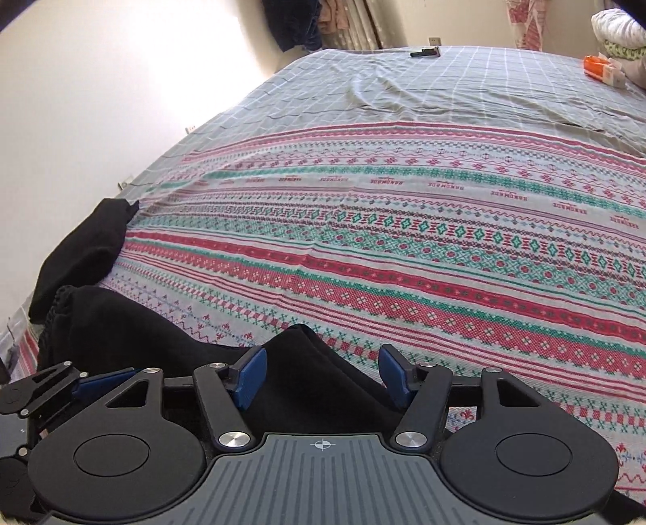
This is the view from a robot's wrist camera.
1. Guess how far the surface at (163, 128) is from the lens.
about 130.1 cm
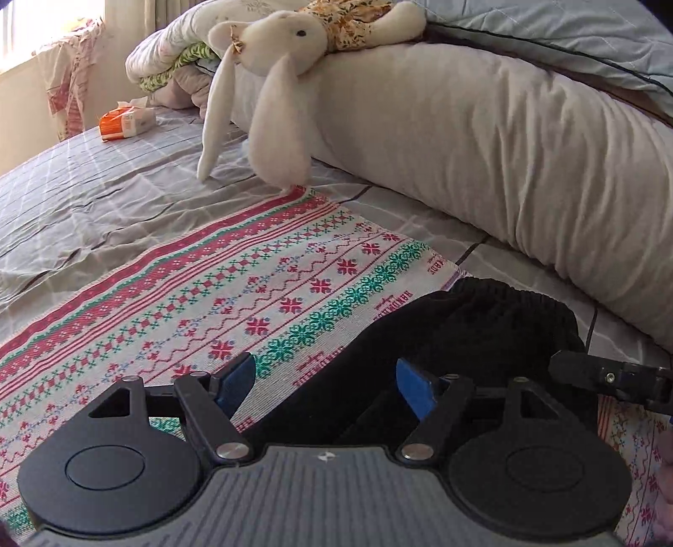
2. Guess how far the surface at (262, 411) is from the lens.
about 14.9 cm
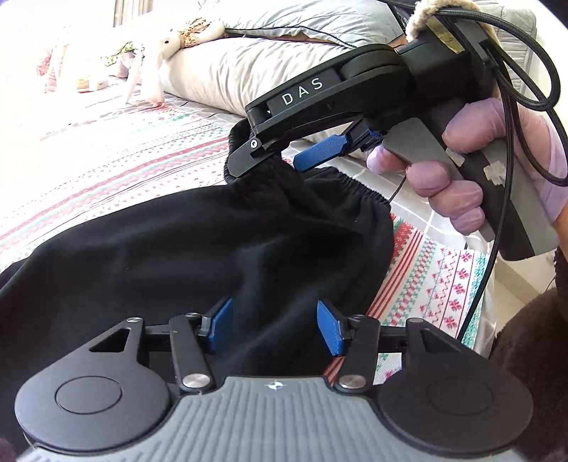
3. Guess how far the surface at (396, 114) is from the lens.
about 12.5 cm
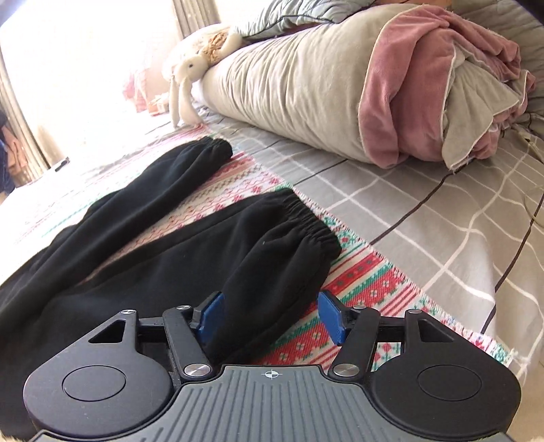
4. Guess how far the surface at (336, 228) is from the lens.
about 25.3 cm
